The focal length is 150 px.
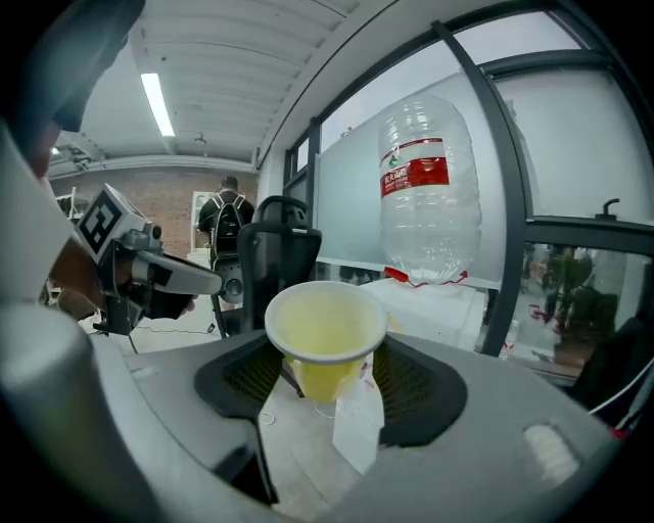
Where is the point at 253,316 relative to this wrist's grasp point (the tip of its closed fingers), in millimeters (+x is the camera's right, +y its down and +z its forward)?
(-337, 217, 553)

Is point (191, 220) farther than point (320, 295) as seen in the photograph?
Yes

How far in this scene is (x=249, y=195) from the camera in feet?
9.584

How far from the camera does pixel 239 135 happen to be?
81.01 inches

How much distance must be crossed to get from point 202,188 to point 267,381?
3.626m

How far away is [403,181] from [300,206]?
1.829ft

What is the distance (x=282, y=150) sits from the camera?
2329 millimetres

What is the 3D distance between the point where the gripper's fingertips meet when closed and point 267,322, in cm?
4.6

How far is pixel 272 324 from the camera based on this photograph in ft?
0.240

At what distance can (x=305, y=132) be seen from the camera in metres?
1.905

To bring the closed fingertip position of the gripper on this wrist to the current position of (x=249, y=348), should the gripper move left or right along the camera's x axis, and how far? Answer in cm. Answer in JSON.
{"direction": "left", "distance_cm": 2.9}

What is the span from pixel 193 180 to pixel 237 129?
4.355 feet

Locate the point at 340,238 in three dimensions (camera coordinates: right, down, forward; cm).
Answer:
(12.2, -18.2, 139.5)

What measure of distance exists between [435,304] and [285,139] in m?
2.838

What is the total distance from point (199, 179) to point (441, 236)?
372.9 cm

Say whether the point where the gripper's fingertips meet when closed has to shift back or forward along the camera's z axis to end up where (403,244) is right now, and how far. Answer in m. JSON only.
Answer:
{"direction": "forward", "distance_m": 0.197}

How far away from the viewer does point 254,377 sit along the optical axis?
62 millimetres

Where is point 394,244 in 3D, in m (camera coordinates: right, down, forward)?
(0.150, -0.031, 0.325)

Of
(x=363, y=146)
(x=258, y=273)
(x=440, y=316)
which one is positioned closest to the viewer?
(x=440, y=316)

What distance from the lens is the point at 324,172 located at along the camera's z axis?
5.079 feet

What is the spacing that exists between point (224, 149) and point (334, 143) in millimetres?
2524

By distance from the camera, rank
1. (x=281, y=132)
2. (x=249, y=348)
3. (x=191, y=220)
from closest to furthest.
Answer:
1. (x=249, y=348)
2. (x=281, y=132)
3. (x=191, y=220)

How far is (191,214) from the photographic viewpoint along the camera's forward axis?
2.320 meters

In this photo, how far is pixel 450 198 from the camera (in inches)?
8.80

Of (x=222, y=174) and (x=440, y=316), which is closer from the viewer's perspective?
(x=440, y=316)

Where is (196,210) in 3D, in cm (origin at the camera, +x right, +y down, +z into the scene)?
(-249.8, -91.0, 236.9)

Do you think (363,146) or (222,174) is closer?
(363,146)
